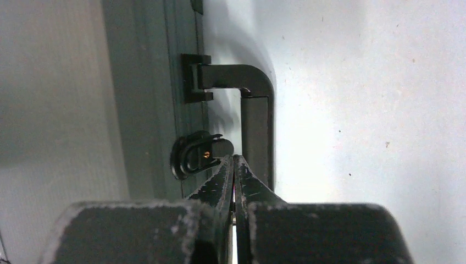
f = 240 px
Question: Would the small black latch at 199,148 make it through a 0.6 inches-wide passage? Write 1 for yes and 0 for no.
Answer: 0

Question: Give the depth of the small black latch at 199,148 relative to the camera.
Answer: The z-distance from the camera to the small black latch at 199,148 is 7.2 inches.

